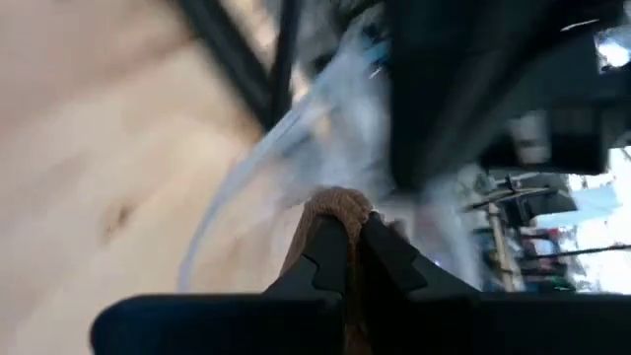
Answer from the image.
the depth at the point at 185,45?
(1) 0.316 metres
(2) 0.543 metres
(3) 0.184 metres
(1) 0.316 metres
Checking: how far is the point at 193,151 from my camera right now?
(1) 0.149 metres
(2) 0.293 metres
(2) 0.293 metres
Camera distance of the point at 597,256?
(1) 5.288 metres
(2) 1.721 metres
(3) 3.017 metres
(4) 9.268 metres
(3) 3.017 metres
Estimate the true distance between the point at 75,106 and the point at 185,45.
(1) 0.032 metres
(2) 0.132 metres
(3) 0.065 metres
(2) 0.132 metres
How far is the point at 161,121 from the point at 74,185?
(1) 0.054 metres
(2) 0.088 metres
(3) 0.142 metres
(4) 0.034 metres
(2) 0.088 metres
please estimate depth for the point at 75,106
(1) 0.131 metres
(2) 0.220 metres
(2) 0.220 metres
